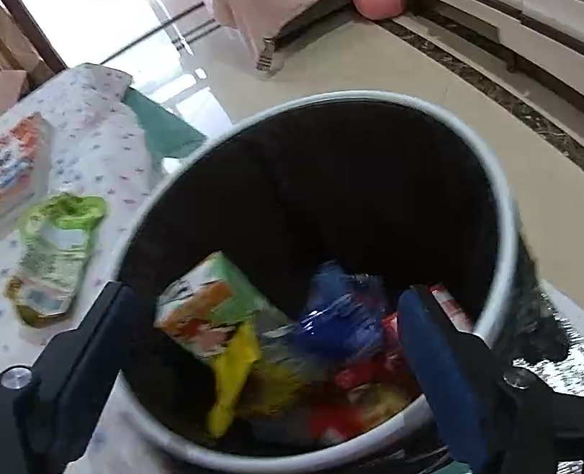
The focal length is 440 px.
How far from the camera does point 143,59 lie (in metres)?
1.985

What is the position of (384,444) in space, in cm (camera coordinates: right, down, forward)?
(2.9, 6.6, 12.7)

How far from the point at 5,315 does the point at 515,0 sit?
38.33 inches

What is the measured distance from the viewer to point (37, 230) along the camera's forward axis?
0.275 metres

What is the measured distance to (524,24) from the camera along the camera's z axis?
2.454 feet

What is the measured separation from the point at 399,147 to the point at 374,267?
0.110 metres

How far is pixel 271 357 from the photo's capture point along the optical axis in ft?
0.728

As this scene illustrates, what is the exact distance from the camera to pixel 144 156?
392 millimetres

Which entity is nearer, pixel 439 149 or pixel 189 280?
pixel 439 149

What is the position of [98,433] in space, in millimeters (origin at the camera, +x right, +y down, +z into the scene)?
(-95, 104, 196)

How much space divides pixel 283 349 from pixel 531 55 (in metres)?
0.878

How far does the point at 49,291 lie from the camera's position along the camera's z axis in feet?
0.841

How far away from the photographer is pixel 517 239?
0.147m

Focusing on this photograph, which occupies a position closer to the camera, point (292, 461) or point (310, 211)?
point (292, 461)

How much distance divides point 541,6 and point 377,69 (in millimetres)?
533

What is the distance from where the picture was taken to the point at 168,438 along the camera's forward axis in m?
0.152

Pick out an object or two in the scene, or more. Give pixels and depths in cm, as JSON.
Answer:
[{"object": "yellow wrapper", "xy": [232, 377], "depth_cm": 21.9}, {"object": "crumpled blue plastic wrapper", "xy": [337, 316], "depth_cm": 22.0}, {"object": "black liner", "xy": [446, 194], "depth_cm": 22.1}]
